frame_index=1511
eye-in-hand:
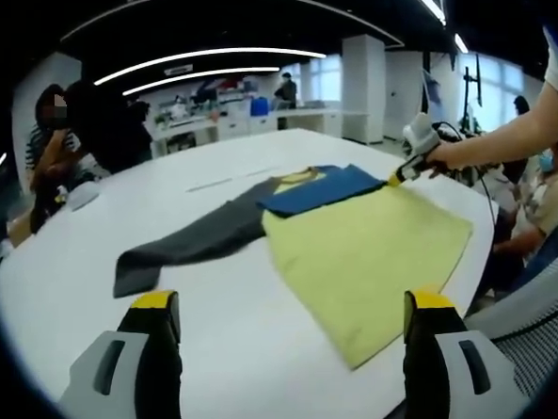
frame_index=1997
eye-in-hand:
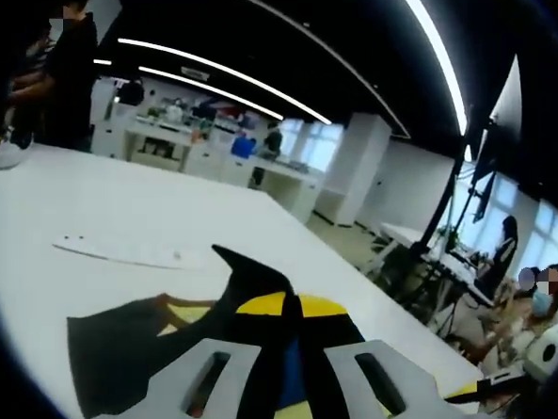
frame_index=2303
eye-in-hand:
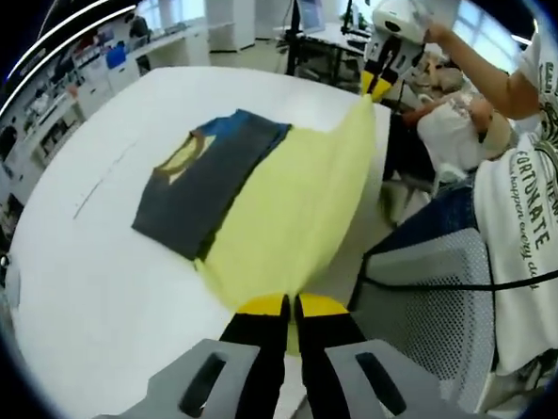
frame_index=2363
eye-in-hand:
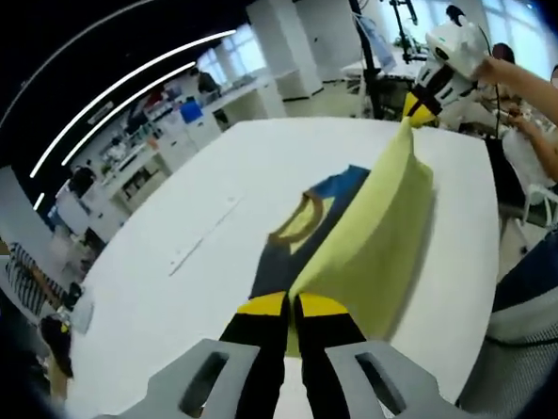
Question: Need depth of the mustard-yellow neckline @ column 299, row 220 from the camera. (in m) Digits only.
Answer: 0.38

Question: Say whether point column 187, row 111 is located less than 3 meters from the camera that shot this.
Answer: Yes.

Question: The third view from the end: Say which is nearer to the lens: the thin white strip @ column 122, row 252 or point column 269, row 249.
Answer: thin white strip @ column 122, row 252

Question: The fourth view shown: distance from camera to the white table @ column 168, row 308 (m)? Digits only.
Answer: 0.34

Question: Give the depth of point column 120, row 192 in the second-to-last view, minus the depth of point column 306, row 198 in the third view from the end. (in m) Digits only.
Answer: -2.70

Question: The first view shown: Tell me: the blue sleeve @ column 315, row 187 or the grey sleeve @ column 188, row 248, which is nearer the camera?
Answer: grey sleeve

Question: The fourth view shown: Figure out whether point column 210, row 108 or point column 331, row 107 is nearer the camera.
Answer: point column 210, row 108

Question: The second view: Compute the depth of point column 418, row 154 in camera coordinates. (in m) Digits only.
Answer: 3.62

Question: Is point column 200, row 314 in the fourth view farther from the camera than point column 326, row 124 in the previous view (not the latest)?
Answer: No.

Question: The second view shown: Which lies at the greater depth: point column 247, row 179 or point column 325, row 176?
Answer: point column 325, row 176

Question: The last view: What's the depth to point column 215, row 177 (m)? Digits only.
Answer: 0.67

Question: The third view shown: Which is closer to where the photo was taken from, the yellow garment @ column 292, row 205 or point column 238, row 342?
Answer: point column 238, row 342

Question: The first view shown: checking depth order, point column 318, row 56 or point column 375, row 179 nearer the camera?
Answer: point column 375, row 179

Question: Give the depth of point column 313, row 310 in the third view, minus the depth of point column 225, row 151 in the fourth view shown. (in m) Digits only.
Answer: -0.73

